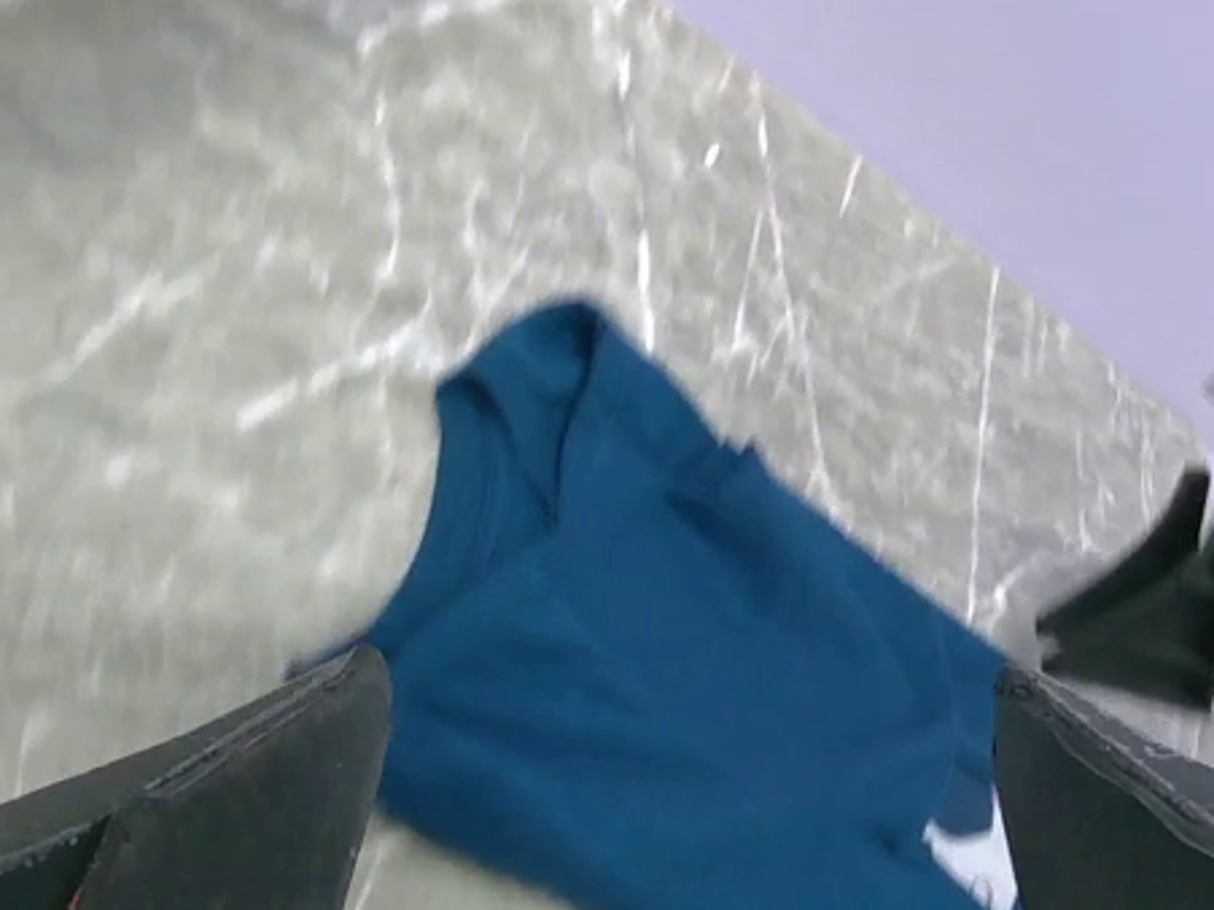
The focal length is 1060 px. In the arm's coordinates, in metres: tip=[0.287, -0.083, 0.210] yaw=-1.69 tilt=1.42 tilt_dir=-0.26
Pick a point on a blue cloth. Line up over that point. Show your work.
Blue cloth: pixel (674, 712)
Where the gripper would land: (190, 872)
Gap right in the picture ≈ 0.151 m
Gap up in the picture ≈ 0.079 m
Picture right, in the arm's axes = (cos(yaw), sin(yaw)) = (cos(-1.69), sin(-1.69)) = (-0.119, -0.993)
Picture up, in the arm's axes = (-sin(yaw), cos(yaw)) = (0.993, -0.119)
Move = gap right · picture right + gap up · picture up = 0.151 · (-0.119, -0.993) + 0.079 · (0.993, -0.119) = (0.060, -0.159) m
Goal = tip + move = (0.287, -0.083) + (0.060, -0.159) = (0.347, -0.242) m
Distance to move = √(0.060² + (-0.159)²) = 0.170 m
Lined up to begin with (within 0.02 m)? 0.170 ≥ 0.02, so no
